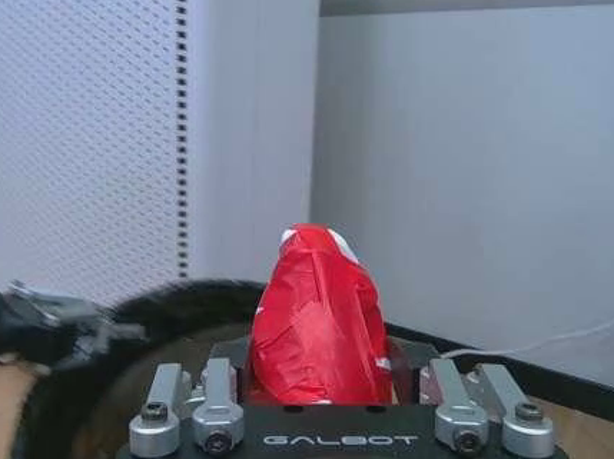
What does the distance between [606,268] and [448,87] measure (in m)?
0.419

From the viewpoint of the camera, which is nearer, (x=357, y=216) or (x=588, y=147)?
(x=588, y=147)

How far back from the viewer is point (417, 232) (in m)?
1.138

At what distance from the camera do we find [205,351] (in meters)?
0.442

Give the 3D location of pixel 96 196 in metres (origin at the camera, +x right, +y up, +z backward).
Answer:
(-0.308, 0.048, -0.811)

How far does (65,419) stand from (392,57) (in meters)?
0.917

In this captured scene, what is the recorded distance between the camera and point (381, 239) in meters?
1.189

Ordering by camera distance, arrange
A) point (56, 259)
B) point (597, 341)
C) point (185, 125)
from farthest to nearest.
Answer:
1. point (597, 341)
2. point (56, 259)
3. point (185, 125)

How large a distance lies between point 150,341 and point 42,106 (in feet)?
1.883

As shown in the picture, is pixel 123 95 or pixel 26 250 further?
pixel 26 250

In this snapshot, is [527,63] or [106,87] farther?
[527,63]

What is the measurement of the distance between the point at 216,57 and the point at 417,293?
2.222ft

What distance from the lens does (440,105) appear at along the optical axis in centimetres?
106.1

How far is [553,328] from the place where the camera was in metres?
1.026

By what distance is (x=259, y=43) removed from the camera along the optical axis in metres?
0.760

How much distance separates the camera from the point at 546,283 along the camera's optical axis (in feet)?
3.343

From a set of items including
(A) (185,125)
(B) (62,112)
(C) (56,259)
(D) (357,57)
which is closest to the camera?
(A) (185,125)

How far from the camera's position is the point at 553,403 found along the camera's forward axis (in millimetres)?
1035

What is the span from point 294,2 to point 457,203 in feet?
1.625

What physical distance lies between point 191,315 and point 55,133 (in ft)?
1.753

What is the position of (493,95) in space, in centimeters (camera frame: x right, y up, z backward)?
(33.2, 24.0, -100.6)

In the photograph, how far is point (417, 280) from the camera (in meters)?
1.160

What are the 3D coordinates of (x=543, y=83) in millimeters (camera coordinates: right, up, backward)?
(401, 248, -956)
